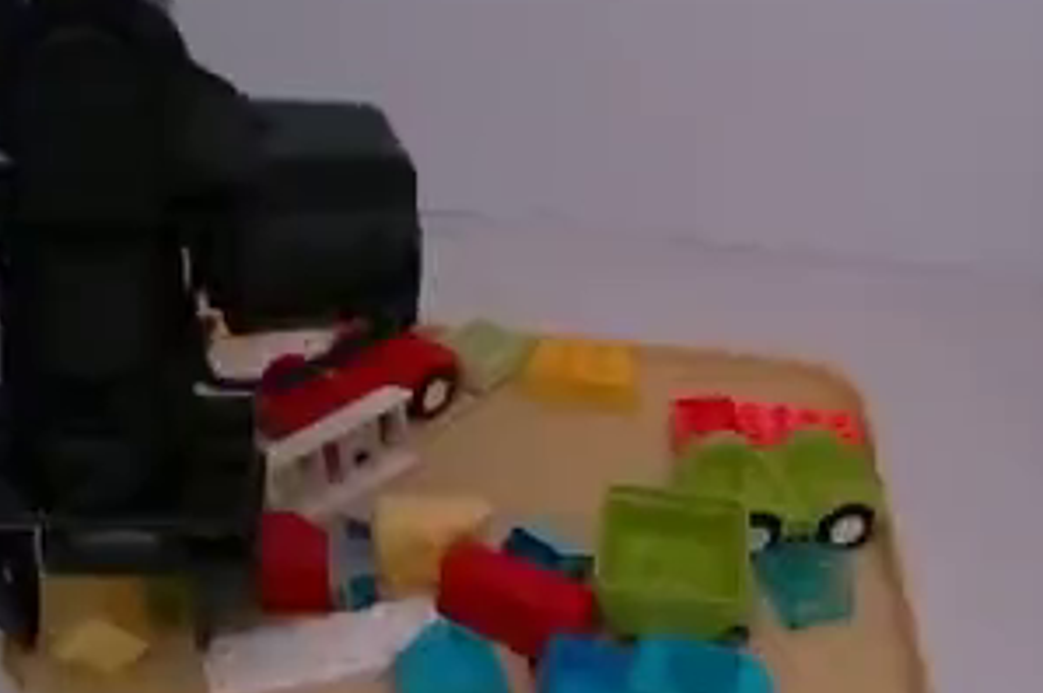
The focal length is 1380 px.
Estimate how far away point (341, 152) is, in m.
0.414
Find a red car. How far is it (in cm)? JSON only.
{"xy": [302, 386], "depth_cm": 65.4}
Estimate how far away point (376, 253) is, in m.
0.427
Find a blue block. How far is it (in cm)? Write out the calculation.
Position in the image: (449, 677)
Edge pixels: (393, 670), (502, 670)
Size in pixels = 502 − 393 = 109 px
Physical size ≈ 4.3 cm
Depth = focal length × physical size ÷ size in pixels = 1380 × 4.3 ÷ 109 = 54.4 cm
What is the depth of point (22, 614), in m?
0.491
